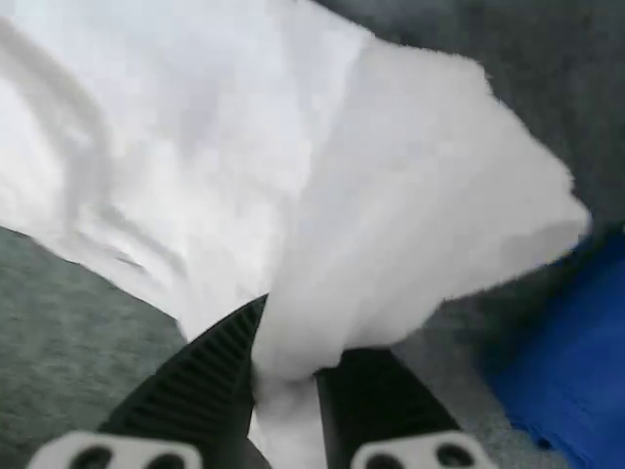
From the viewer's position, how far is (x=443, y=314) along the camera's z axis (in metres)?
0.21

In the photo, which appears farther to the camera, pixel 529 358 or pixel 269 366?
pixel 529 358

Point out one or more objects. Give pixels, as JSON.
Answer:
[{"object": "white cloth", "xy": [322, 216]}]

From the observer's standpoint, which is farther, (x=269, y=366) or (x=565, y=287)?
(x=565, y=287)

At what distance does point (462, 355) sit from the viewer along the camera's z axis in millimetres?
217

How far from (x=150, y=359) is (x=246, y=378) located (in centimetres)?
13.4

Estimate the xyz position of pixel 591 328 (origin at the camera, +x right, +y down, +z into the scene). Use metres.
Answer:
(0.110, 0.038, 0.180)

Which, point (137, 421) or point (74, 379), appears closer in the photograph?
point (137, 421)

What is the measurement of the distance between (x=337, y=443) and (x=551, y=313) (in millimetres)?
155

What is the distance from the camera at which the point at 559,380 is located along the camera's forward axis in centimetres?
18.6

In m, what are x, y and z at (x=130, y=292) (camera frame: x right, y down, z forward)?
(-0.084, 0.025, 0.195)

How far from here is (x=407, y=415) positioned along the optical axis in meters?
0.09

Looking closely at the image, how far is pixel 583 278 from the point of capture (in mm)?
191

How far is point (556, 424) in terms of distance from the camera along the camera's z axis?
18.6 cm

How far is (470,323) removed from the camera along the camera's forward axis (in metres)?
0.21

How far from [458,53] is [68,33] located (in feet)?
0.46

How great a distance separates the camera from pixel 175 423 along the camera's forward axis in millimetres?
82

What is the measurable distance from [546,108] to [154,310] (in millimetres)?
189
